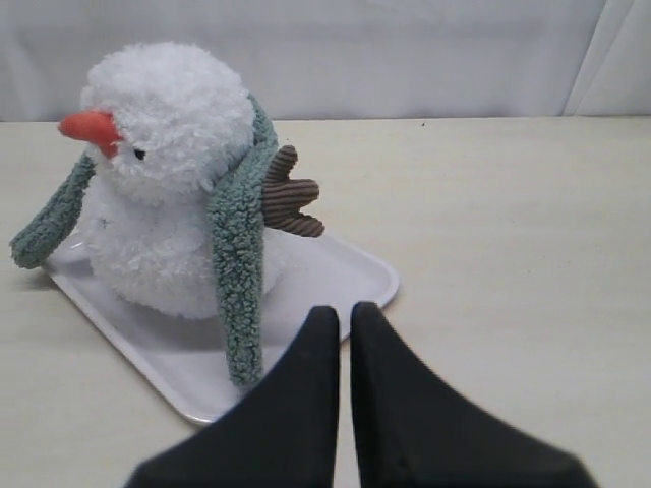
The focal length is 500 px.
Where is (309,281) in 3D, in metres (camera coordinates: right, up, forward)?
(-0.012, -0.047, 0.413)

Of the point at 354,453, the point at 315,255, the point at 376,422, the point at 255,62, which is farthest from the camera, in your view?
the point at 255,62

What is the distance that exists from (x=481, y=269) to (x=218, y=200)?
9.71 inches

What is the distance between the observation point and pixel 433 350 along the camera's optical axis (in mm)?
357

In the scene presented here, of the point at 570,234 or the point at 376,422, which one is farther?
the point at 570,234

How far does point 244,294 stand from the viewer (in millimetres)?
299

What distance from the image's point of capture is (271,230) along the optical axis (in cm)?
35.4

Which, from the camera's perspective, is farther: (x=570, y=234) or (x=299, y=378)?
(x=570, y=234)

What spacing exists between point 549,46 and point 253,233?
559 mm

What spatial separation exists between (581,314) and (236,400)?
0.870 feet

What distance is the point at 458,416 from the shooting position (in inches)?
2.68

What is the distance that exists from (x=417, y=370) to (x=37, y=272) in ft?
1.39

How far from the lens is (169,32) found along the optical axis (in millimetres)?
636

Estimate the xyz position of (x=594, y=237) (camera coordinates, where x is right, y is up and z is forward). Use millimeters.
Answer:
(252, -12, 473)

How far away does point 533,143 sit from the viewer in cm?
64.6

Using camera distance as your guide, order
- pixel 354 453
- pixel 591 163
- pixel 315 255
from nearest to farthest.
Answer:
1. pixel 354 453
2. pixel 315 255
3. pixel 591 163

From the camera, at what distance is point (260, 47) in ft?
2.14

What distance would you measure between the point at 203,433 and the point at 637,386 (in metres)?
0.36

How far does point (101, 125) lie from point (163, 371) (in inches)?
6.50

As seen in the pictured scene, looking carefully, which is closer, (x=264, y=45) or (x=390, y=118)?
(x=264, y=45)

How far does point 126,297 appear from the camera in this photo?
33.9 cm

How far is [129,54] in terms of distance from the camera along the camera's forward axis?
0.972 feet

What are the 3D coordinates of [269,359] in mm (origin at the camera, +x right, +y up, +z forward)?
(-38, -93, 346)
